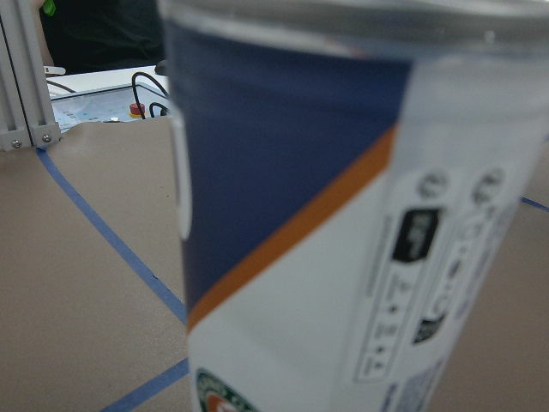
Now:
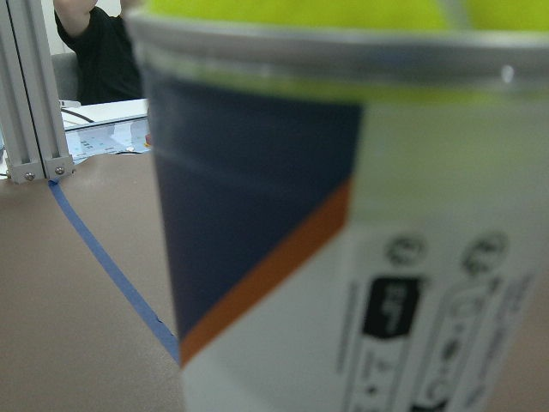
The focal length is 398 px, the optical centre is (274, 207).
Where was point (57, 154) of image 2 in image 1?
[44, 122]
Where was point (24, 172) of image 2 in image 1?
[11, 139]
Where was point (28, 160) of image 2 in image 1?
[15, 128]
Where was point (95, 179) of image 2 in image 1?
[83, 147]
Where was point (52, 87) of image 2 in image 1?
[37, 53]
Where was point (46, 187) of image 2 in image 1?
[34, 154]
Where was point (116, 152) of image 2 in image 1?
[101, 121]
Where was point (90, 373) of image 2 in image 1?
[92, 325]
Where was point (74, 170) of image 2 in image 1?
[61, 138]
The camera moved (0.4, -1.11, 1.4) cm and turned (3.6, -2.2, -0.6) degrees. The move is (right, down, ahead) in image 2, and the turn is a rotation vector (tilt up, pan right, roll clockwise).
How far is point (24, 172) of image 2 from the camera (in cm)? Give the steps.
In image 1: (11, 139)
Lens distortion: small
Without the rotation = (11, 139) rotated by (-3.6, 2.2, 0.6) degrees = (35, 163)
Disparity in x = 35 - 24 = 11 px
Pixels from centre = 35 - 274 = -239 px
Depth = (focal length × move right - pixels from centre × move ahead) / disparity = (398 × 0.4 - (-239) × 1.4) / 11 = (159.2 - (-334.6)) / 11 = 493.8 / 11 = 44.9 cm
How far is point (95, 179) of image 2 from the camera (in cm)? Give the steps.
In image 1: (83, 147)
Lens distortion: small
Without the rotation = (83, 147) rotated by (-3.6, 2.2, 0.6) degrees = (103, 171)
Disparity in x = 103 - 95 = 8 px, too small to triangulate
Estimated depth ≈ 49.1 cm
